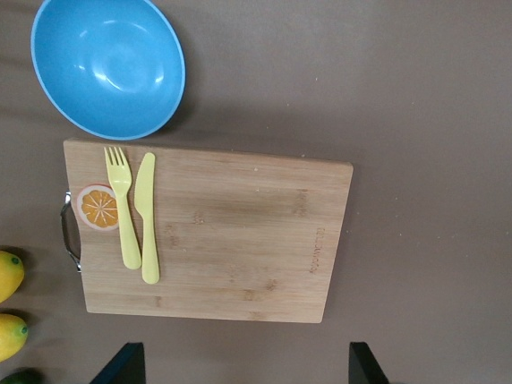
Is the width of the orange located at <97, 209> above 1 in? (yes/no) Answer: Yes
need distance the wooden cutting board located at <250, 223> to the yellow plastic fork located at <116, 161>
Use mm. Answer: Best guess: 168 mm.
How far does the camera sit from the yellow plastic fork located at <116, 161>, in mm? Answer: Somewhere near 386 mm.
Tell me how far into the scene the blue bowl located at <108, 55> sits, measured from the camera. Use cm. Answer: It's 34.3 cm away.
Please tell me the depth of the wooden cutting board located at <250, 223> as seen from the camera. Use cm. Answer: Depth: 43.0 cm.
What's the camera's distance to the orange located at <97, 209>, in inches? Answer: Close to 16.0 in.
